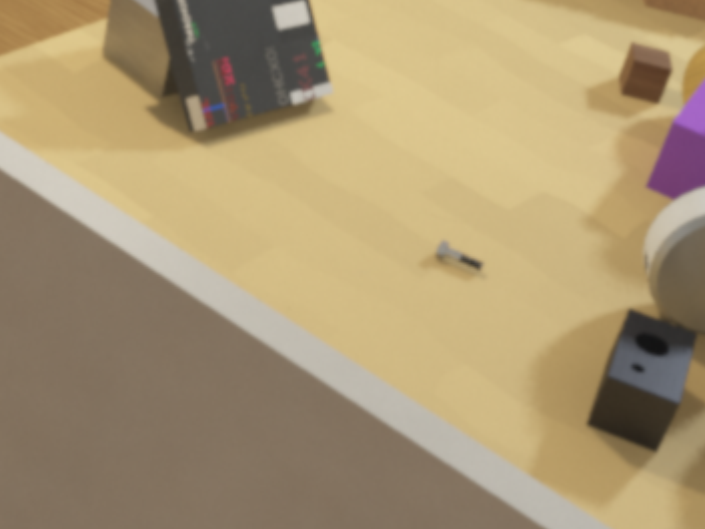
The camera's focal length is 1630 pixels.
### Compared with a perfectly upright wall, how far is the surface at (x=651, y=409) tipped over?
0 degrees

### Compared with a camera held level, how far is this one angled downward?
34 degrees

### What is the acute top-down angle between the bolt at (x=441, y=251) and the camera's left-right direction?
22 degrees

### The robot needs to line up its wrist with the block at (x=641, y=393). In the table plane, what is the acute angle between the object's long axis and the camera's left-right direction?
72 degrees

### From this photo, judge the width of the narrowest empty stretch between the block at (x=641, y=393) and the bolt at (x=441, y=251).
9cm

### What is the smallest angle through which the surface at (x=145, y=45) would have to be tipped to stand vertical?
0 degrees

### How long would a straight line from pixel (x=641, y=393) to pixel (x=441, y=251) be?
16cm

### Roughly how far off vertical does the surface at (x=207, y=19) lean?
39 degrees

